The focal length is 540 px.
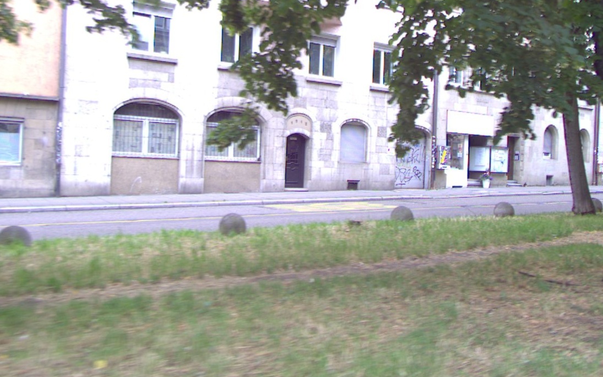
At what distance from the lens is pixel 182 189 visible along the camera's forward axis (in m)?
18.7

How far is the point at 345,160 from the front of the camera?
22.5 meters

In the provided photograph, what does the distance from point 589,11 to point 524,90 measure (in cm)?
121

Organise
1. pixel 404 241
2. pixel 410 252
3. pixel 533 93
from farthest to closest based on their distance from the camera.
pixel 404 241, pixel 410 252, pixel 533 93

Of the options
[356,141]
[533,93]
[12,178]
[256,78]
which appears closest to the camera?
[533,93]

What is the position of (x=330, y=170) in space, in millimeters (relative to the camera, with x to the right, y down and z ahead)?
(1172, -724, 22061)

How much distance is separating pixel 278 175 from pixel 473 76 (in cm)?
1437

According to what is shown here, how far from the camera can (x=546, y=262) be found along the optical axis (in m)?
7.10

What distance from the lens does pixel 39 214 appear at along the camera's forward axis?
11980mm

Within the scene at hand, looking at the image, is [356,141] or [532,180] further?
[532,180]

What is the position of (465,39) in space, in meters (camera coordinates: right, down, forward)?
(1.69, -1.48, 5.58)

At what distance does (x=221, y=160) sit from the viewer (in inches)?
775

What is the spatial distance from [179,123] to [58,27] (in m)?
4.76

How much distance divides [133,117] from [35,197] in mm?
4383

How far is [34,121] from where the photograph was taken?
16.1 metres

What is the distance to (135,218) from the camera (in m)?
11.7

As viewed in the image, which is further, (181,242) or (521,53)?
(181,242)

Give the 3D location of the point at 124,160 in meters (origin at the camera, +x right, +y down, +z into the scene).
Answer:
(-5.88, -0.89, 17.81)

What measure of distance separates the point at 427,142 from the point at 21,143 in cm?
1686

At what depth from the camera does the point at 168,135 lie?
61.5 ft

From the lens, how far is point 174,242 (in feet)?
25.5

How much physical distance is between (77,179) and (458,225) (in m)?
12.2

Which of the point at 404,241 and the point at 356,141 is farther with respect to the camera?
the point at 356,141
